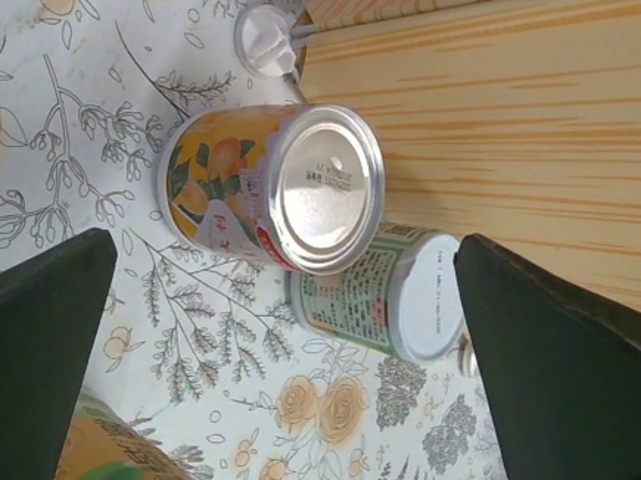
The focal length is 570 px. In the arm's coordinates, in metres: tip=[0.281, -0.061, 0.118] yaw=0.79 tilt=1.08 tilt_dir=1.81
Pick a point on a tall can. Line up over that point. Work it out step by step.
Tall can: pixel (114, 474)
Where the gripper would land: (89, 213)
Error right in the image ~ -0.027 m, ignoring height (the point only appears right of the landing spot because of the viewpoint)
Error up in the image ~ -0.066 m
Image right, in the arm's axes = (cos(yaw), sin(yaw)) = (cos(0.79), sin(0.79)) = (0.704, 0.710)
Image up, in the arm's axes = (-sin(yaw), cos(yaw)) = (-0.710, 0.704)
Move = error right * image right + error up * image up = -0.027 * (0.704, 0.710) + (-0.066) * (-0.710, 0.704) = (0.028, -0.066) m
Target = tip + move = (0.281, -0.061) + (0.028, -0.066) = (0.309, -0.127) m
Distance to move = sqrt(0.028**2 + (-0.066)**2) = 0.072 m
Lined up before the move (within 0.02 m)? 0.072 >= 0.02, so no
